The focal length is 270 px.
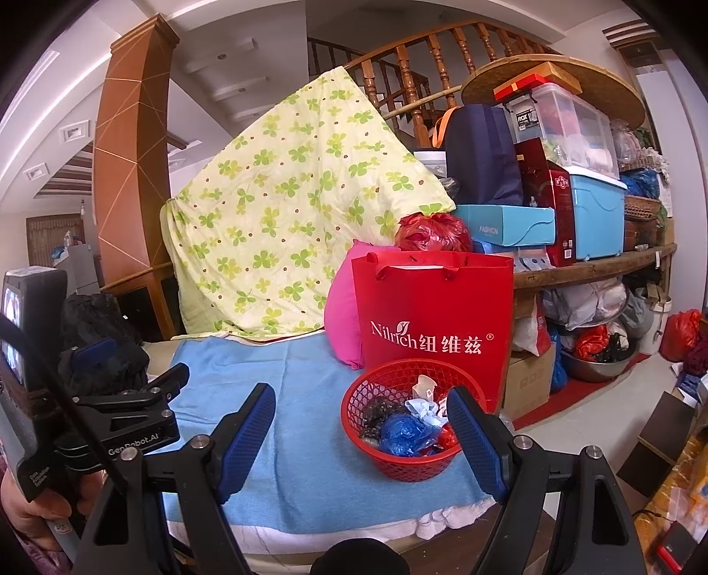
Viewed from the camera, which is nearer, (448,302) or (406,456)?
(406,456)

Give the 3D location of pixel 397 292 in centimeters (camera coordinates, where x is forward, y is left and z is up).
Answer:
(51.2, -7.4, 3.6)

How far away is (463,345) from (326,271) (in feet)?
3.037

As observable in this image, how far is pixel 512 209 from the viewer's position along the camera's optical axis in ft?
1.950

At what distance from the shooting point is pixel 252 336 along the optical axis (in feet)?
3.673

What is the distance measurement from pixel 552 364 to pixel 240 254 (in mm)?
1546

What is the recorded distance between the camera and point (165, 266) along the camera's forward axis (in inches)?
46.13

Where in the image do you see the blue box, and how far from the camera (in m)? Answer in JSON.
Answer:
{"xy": [505, 226], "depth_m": 0.608}

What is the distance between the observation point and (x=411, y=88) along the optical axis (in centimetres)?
121.3

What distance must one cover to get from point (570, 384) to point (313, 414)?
1189mm

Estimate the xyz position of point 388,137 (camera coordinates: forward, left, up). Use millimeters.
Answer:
(978, -127, 738)

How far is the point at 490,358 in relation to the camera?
0.476 m

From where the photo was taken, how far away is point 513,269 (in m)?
0.421

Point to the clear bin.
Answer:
[523, 118]

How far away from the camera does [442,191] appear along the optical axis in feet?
2.603

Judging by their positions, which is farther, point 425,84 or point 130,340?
point 425,84

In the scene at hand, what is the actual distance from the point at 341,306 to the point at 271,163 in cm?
92.8

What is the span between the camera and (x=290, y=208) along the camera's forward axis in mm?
1259

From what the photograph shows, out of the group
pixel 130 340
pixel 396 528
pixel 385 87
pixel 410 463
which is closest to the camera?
pixel 410 463
